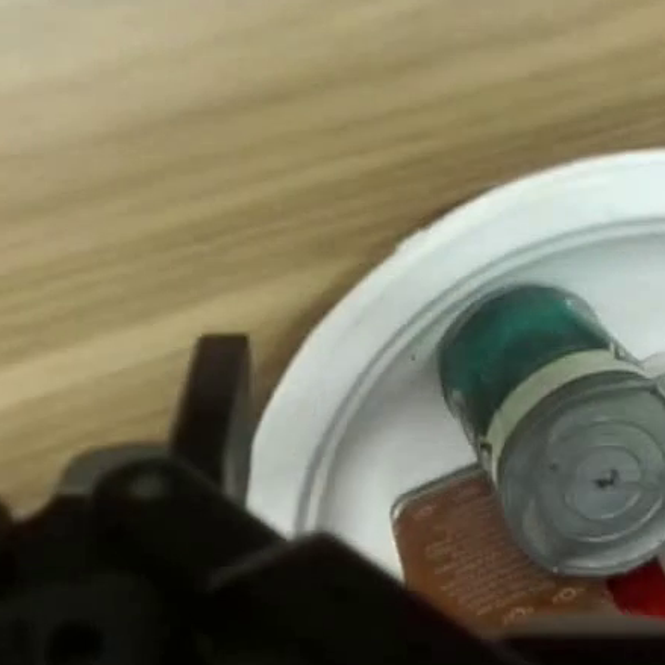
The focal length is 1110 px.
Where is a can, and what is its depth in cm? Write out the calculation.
Location: (580, 437)
Edges: (484, 469), (653, 386)
Apparent span = sqrt((653 - 484)^2 + (469 - 386)^2) = 188 px
Physical span ≈ 3.6 cm
Distance from the camera = focal length * physical span / apparent span = 1110 * 3.6 / 188 = 21.3 cm
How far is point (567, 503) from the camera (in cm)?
21.0
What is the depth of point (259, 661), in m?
0.09
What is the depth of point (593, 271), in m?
0.29
